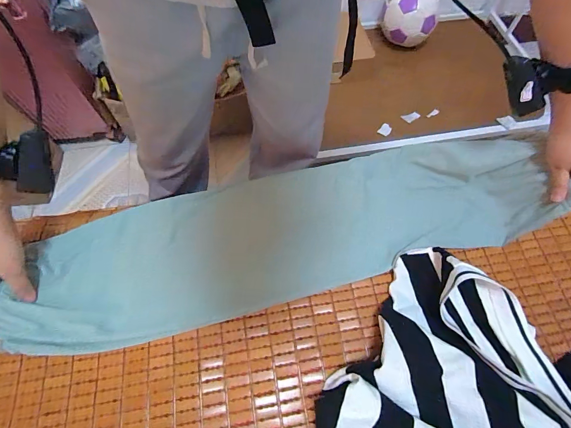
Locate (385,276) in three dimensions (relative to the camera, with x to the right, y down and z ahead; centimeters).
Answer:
(15.3, 9.5, 47.7)

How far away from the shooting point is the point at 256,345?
1.443 feet

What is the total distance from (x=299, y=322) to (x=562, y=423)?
0.32m

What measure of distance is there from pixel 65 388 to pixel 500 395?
1.757 ft

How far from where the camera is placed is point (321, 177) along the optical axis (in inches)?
21.59

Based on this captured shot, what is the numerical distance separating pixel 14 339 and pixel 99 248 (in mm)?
144

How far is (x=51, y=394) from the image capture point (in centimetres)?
42.0

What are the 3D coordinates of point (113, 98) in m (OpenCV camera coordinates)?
(-0.535, -0.360, 1.029)

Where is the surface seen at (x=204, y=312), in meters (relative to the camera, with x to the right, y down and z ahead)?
(-0.115, 0.140, 0.462)

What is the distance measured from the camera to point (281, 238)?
1.664 feet

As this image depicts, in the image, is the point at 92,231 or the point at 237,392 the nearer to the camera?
the point at 237,392

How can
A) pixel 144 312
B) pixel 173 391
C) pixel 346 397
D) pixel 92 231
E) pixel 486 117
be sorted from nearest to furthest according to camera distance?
pixel 346 397 < pixel 173 391 < pixel 144 312 < pixel 92 231 < pixel 486 117

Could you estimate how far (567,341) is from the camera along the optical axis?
448 mm

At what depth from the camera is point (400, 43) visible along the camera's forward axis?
3.749 feet

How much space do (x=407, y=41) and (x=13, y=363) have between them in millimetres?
1349

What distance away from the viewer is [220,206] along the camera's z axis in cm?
53.0

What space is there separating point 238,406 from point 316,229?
268 mm

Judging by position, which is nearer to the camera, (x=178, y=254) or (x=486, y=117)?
(x=178, y=254)

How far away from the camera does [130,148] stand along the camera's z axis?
3.926 feet

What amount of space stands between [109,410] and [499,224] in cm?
62.0

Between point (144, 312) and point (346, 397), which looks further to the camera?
point (144, 312)

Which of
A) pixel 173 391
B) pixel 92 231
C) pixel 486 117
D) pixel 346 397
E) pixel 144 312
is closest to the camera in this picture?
pixel 346 397

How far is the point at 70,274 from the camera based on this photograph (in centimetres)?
47.6
